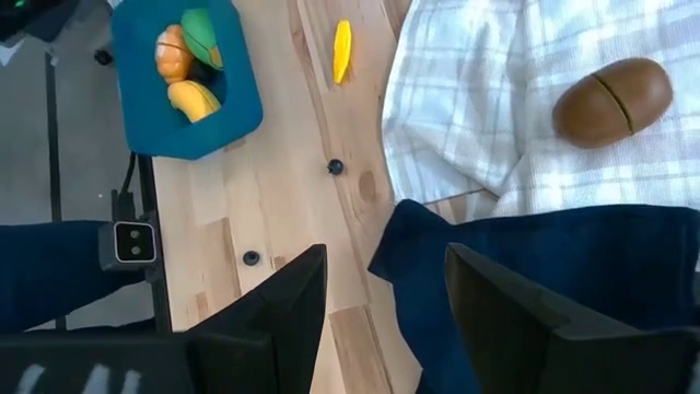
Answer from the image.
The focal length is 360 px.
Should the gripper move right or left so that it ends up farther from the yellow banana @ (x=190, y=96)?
right
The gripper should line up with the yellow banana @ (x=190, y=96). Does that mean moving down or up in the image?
up
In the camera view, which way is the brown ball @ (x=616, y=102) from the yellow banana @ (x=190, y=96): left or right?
right
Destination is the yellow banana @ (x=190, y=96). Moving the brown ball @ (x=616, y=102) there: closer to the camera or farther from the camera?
farther
